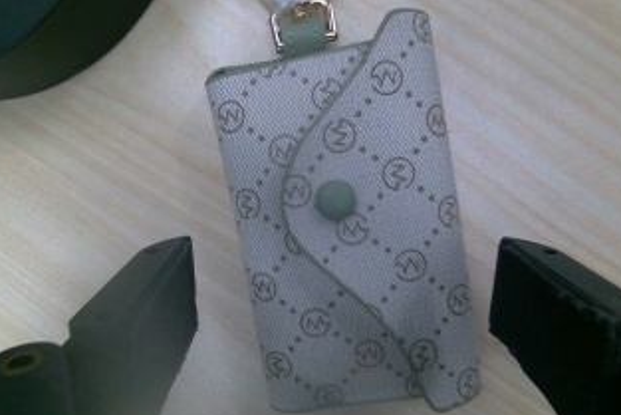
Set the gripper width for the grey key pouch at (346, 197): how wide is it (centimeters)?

About 6.0 centimeters.

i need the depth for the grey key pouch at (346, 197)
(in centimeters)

About 11.0 centimeters.

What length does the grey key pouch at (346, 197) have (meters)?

About 0.100 meters.

